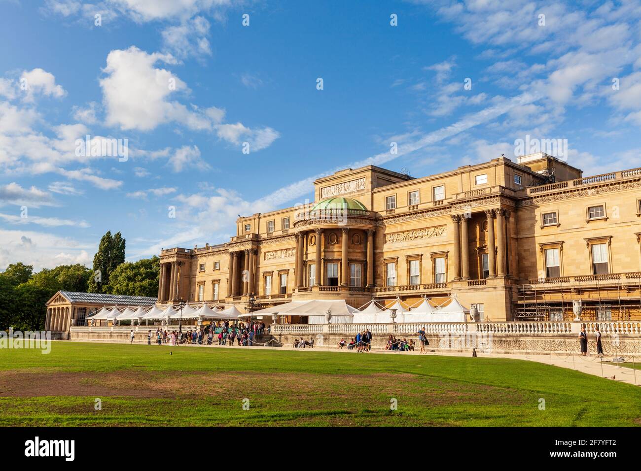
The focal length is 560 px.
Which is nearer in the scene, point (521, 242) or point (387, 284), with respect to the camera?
point (521, 242)

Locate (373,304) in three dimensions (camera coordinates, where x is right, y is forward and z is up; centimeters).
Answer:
(466, 4988, -611)

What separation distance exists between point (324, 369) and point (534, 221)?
38.1 m

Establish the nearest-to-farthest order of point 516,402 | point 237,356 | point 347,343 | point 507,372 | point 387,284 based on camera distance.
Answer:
point 516,402
point 507,372
point 237,356
point 347,343
point 387,284

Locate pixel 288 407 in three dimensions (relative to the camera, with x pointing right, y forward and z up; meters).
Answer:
(-0.66, 11.55, -3.53)

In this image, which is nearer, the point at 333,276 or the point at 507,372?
the point at 507,372

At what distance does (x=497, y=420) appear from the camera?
10.5 m

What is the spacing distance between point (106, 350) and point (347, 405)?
93.1 ft

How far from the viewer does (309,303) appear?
53188mm

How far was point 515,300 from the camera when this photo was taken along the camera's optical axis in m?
50.5

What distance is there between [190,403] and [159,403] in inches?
25.3

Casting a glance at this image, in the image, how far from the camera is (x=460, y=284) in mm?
53219

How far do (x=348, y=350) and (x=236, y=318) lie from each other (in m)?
22.0

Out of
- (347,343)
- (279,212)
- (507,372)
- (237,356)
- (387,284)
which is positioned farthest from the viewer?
(279,212)

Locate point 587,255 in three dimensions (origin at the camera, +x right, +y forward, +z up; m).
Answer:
(23.15, 48.59, -1.77)

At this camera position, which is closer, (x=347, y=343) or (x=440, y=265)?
(x=347, y=343)

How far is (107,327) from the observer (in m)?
73.8

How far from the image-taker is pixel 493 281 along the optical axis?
166 feet

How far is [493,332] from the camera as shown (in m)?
36.4

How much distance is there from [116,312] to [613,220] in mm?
57552

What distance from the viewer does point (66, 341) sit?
233 feet

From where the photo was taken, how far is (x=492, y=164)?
5556 centimetres
